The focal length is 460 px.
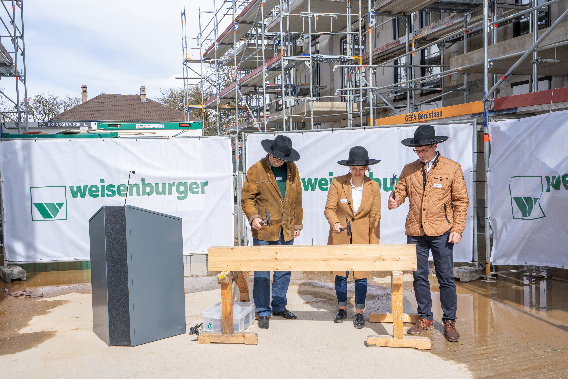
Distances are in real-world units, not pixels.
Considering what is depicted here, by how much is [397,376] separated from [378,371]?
169mm

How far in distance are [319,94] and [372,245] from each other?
15.4 meters

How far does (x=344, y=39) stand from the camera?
17.2 metres

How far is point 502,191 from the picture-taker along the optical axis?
666 cm

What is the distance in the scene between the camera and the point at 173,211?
7977 mm

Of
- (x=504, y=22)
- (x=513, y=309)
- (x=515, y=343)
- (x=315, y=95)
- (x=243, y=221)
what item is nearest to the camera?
(x=515, y=343)

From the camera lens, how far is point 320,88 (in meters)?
19.1

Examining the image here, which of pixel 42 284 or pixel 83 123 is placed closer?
pixel 42 284

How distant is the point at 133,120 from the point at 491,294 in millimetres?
42711

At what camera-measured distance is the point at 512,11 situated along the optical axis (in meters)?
10.4

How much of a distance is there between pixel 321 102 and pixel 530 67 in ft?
21.3

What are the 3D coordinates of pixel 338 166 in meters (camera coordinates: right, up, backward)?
(0.91, 0.39, -7.72)

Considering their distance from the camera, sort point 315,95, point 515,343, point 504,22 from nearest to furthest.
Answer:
point 515,343 → point 504,22 → point 315,95

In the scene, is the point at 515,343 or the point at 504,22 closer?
the point at 515,343

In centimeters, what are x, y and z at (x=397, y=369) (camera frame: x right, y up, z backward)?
(96, -154, -393)

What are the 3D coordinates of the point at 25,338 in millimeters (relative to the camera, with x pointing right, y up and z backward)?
(-2746, -1583, -4898)

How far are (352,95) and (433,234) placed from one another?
7916mm

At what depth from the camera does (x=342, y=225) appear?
16.6ft

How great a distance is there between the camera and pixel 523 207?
6379mm

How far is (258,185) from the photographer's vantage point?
5.25m

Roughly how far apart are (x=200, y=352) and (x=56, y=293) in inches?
140

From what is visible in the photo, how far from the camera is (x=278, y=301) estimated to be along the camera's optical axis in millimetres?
5406

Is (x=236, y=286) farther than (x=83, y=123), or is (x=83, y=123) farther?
(x=83, y=123)
